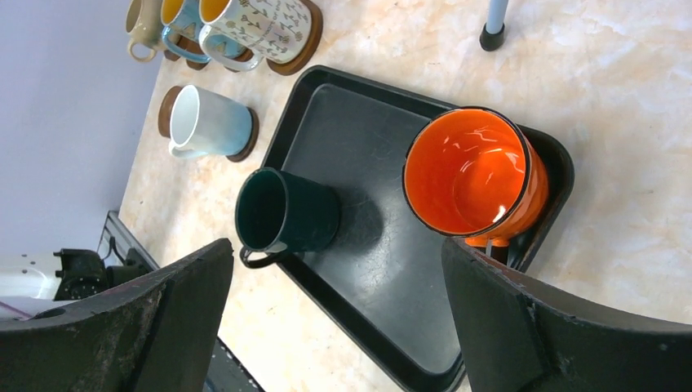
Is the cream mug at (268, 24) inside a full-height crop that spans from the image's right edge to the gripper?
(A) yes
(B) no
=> B
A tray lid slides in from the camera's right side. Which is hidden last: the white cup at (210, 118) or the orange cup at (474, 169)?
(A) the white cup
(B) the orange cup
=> A
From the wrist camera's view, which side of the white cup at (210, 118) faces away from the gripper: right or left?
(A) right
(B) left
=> B
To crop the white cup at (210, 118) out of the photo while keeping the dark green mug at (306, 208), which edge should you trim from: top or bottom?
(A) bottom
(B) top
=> B
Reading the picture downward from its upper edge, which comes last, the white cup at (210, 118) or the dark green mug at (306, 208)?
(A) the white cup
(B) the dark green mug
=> B
